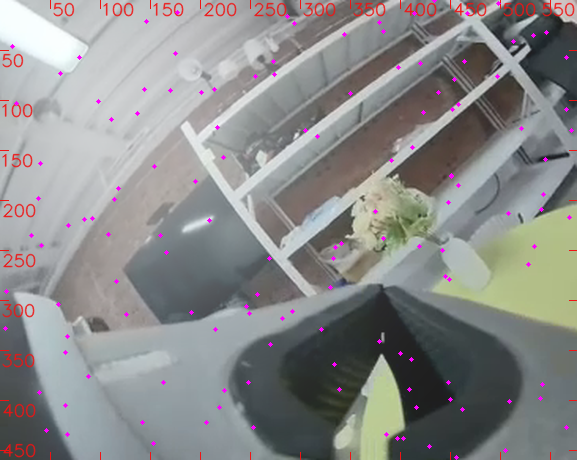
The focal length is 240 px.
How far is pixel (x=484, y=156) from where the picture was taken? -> 1.31 m.
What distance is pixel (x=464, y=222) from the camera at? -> 1.77 m.
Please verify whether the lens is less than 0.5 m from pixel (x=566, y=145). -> No.
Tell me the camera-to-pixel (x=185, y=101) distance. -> 2.12 m.
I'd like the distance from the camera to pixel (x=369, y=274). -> 1.41 m.
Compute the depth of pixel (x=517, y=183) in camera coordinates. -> 1.39 m.
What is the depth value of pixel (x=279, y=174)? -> 1.63 m.
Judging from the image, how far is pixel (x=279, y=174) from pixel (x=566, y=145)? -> 2.18 m.
